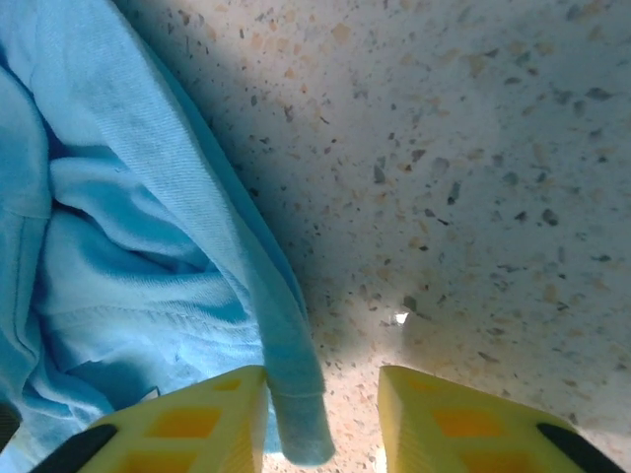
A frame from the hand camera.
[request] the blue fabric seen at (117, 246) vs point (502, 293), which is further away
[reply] the blue fabric seen at (117, 246)
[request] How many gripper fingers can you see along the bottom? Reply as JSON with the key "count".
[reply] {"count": 2}
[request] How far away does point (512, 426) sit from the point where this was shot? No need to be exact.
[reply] 6 cm
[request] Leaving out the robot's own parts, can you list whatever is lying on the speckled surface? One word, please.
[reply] Fabric
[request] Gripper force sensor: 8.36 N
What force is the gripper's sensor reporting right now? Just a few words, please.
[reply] It reads 8.36 N
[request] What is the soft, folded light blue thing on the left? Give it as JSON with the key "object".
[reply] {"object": "cloth"}
